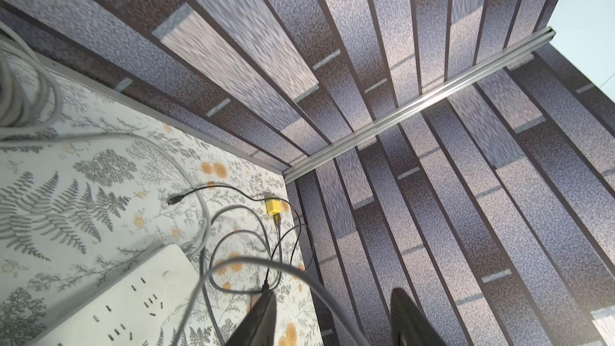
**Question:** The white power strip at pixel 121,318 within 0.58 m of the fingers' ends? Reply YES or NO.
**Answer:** YES

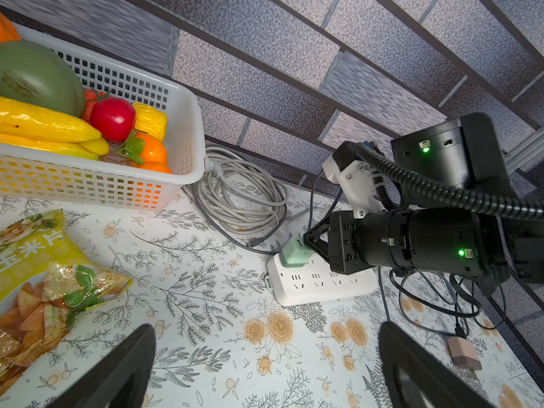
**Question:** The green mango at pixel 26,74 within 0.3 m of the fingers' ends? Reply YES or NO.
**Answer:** NO

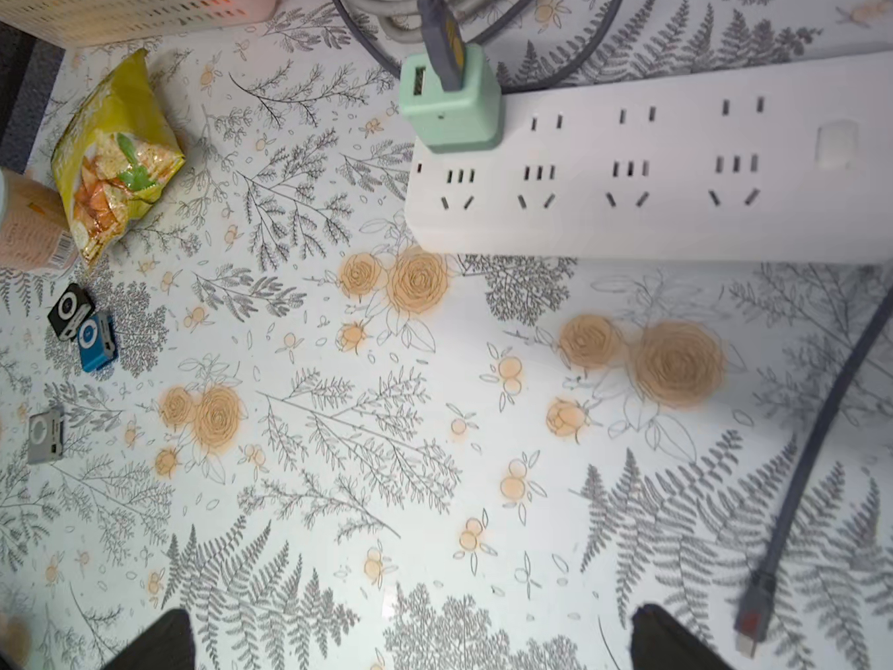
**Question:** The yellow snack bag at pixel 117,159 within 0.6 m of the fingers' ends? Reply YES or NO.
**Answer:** YES

